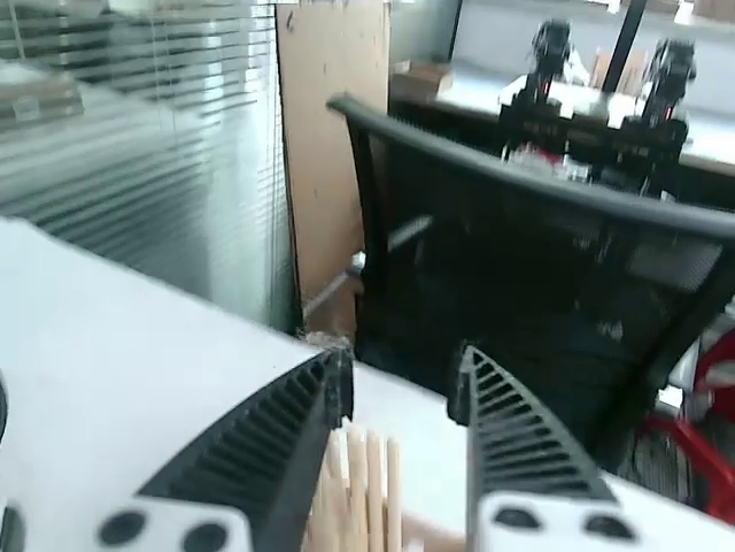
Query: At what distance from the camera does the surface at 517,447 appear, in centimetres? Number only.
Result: 9.2
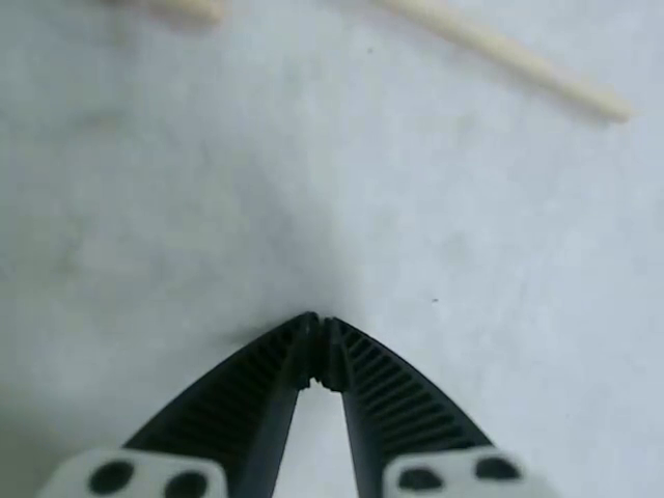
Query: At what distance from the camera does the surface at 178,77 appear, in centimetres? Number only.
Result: 12.4
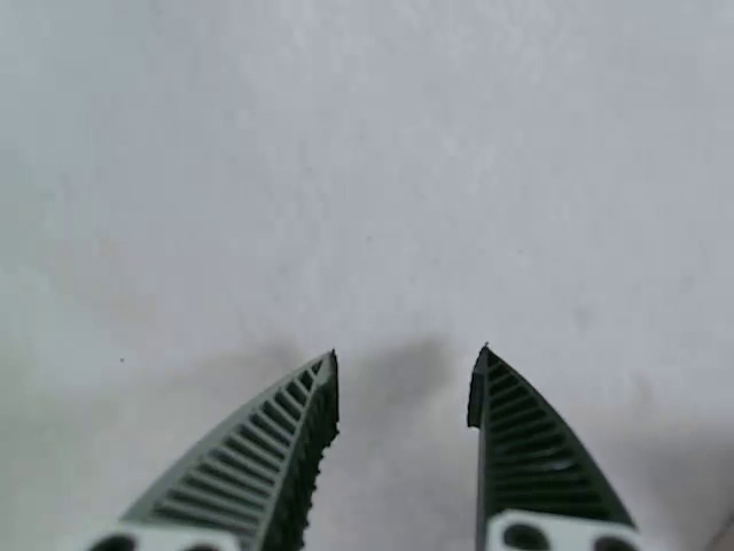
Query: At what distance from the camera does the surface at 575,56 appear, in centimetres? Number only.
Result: 15.3
